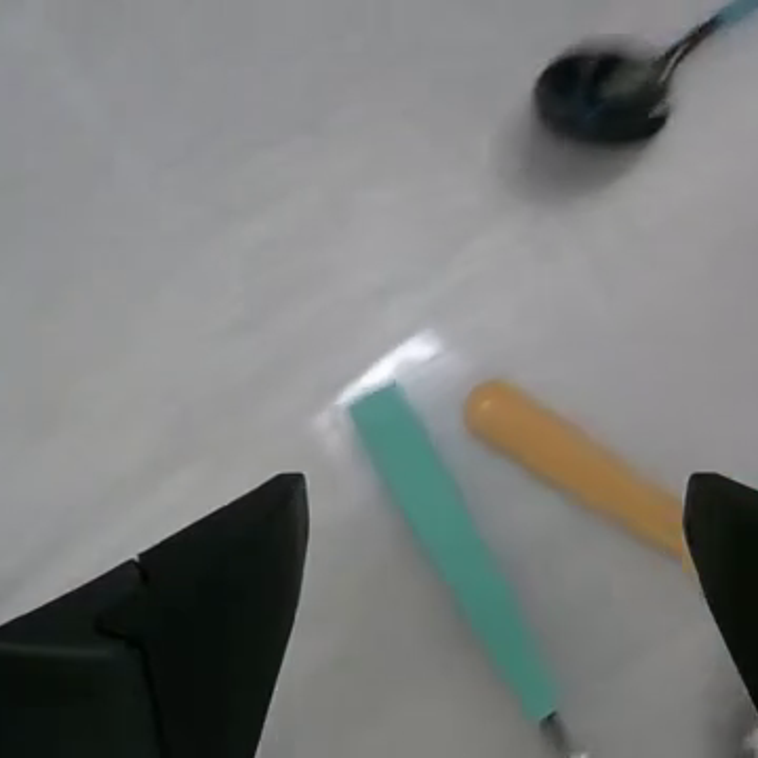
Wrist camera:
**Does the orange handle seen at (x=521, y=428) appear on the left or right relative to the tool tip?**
Right.

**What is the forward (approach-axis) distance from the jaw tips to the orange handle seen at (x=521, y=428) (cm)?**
Approximately 10.6 centimetres.

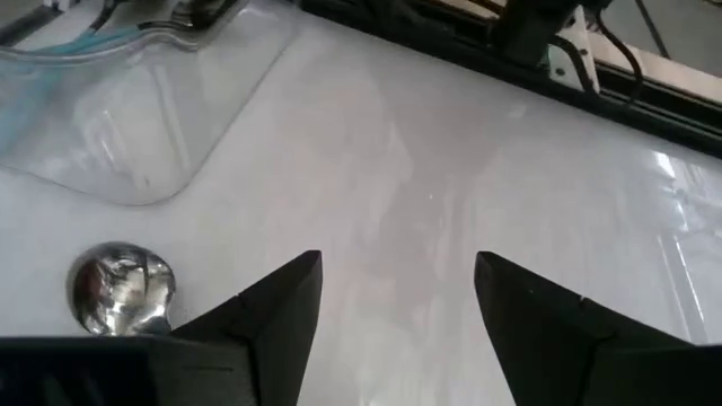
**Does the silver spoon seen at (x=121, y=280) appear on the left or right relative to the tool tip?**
Left.

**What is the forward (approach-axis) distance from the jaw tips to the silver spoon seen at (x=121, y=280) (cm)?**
Approximately 5.5 centimetres.

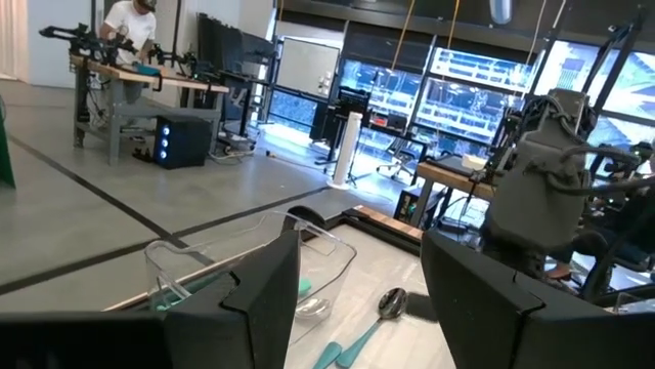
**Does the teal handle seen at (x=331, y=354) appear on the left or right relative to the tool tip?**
Left.

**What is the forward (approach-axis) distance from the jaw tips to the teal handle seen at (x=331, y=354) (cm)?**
Approximately 23.6 centimetres.

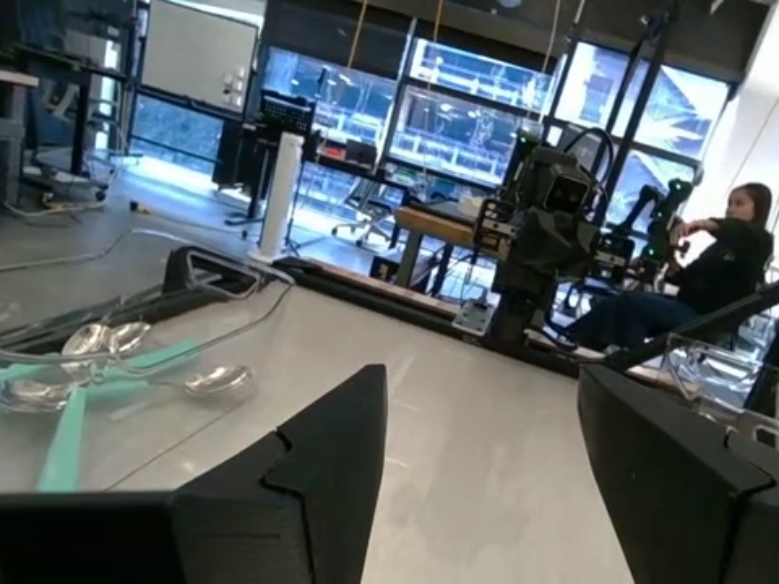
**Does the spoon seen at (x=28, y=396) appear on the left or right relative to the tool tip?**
Left.

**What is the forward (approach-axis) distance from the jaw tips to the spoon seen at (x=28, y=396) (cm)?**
Approximately 20.8 centimetres.

